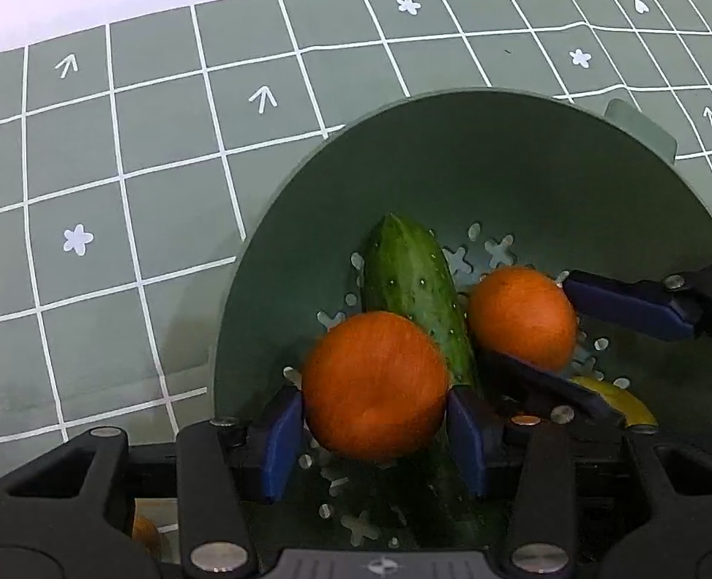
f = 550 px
(1) distance camera the bright orange at (376,395)
I need it in inches. Just the number.
Solution: 5.5
(2) I'd like to know which is nearer the camera: the green colander at (306,219) or the green checked tabletop at (87,146).
Solution: green colander
(3) Estimate the distance between the camera and the spot at pixel (326,355). I need it in inches. Just the number.
Solution: 5.8
(4) Estimate the distance between the camera and the knobbly cucumber at (416,293). I need it in inches. Just the number.
Solution: 7.8
(5) Tell me the distance between the camera and the spot at pixel (455,402). I need it in inches. Just the number.
Solution: 5.3
